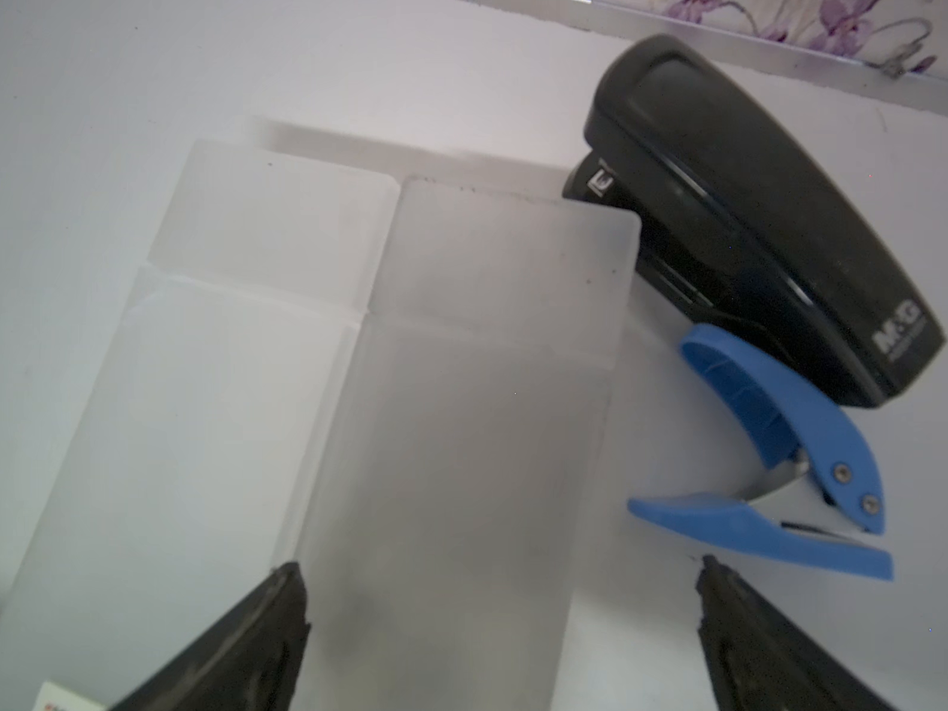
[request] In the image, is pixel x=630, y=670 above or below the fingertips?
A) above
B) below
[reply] B) below
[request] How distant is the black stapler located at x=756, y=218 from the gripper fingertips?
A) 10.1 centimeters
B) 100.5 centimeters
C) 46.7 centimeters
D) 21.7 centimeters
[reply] A) 10.1 centimeters
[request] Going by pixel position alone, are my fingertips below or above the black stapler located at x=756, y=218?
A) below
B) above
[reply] A) below
